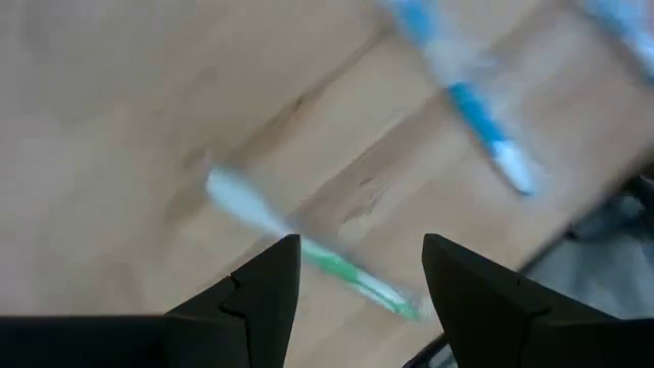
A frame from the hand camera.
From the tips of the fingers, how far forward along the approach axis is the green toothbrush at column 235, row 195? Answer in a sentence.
In the pointing direction, the distance still to close between the jaws and the green toothbrush at column 235, row 195 is 2.1 inches.

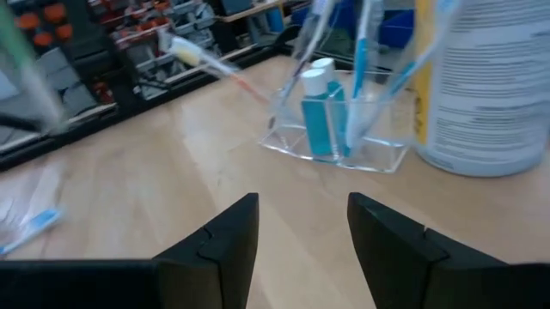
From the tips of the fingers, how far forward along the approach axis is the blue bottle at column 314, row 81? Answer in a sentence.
In the pointing direction, the distance still to close between the jaws and the blue bottle at column 314, row 81 is 7.0 inches.

